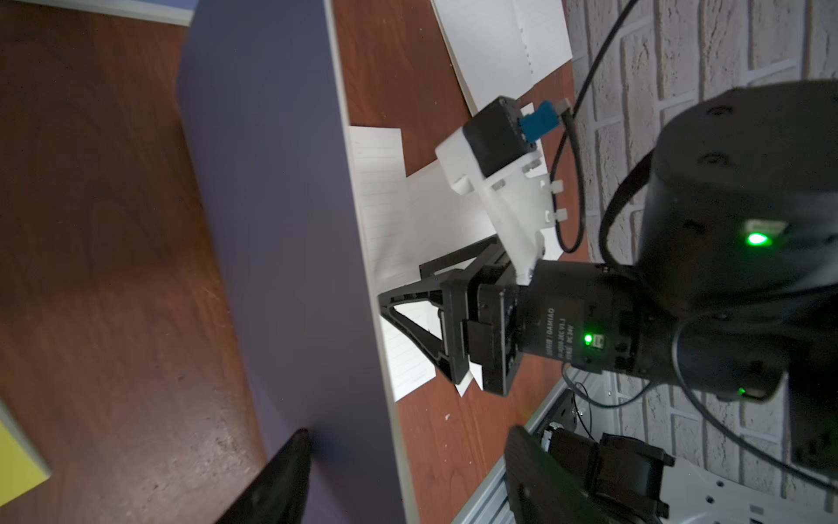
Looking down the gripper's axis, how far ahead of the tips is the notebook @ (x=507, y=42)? Approx. 362 mm.
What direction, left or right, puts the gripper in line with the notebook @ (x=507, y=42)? Right.
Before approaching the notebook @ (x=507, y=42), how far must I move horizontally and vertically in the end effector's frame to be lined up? Right by 112 mm, up by 154 mm.
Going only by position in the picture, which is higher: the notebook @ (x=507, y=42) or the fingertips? The notebook @ (x=507, y=42).
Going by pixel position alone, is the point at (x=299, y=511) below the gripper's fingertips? Yes.
